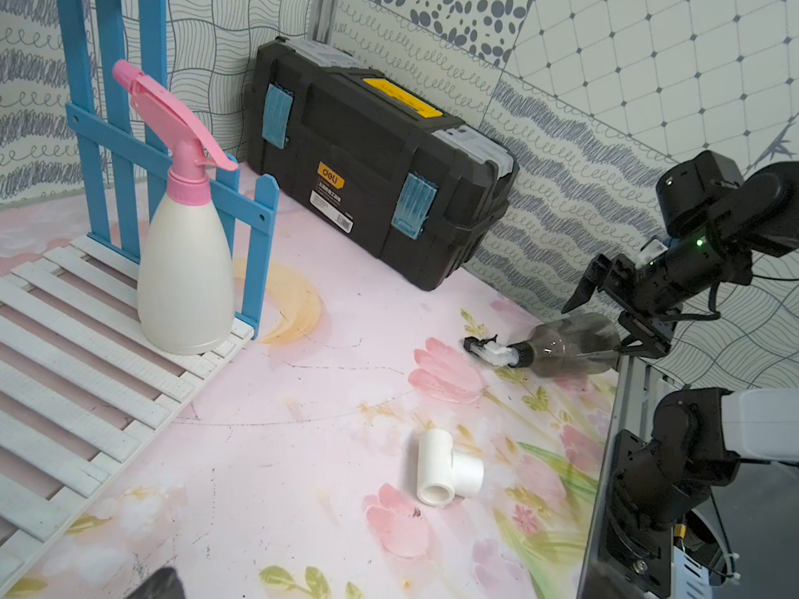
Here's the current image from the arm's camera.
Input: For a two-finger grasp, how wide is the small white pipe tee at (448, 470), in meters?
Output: 0.061 m
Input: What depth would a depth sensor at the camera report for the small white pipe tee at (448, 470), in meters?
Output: 0.379 m
